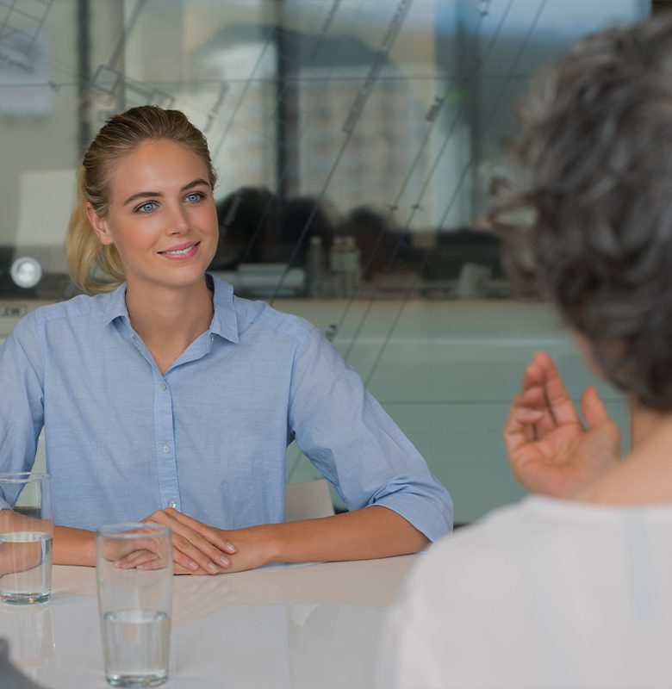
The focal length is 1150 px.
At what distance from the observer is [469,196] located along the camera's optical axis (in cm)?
386

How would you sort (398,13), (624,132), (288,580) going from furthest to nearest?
1. (398,13)
2. (288,580)
3. (624,132)

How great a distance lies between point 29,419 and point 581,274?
1.59m

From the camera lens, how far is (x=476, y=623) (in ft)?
2.42

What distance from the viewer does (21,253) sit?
3.87m

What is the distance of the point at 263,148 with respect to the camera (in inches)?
151

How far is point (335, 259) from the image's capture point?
12.7 feet

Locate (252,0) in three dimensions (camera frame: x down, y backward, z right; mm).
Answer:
(-1142, -3814, -276)

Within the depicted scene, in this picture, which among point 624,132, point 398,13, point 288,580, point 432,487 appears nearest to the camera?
point 624,132

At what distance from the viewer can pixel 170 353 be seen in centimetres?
220

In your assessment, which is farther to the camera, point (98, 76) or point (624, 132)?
point (98, 76)

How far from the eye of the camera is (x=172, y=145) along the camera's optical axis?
2221mm

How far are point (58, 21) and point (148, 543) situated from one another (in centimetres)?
300

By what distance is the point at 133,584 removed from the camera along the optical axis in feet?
3.97

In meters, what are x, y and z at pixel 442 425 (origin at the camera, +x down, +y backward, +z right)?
(0.28, -3.91, 0.36)

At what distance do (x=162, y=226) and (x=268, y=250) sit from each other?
1717 millimetres

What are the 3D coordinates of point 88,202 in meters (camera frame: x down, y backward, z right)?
(-0.29, -2.36, -0.51)

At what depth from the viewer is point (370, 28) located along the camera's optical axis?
12.5 feet

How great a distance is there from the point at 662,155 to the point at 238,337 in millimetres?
1566

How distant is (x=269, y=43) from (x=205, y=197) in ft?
5.73

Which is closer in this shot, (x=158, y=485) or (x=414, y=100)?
(x=158, y=485)

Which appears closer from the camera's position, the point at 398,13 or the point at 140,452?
the point at 140,452

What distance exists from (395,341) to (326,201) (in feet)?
1.72
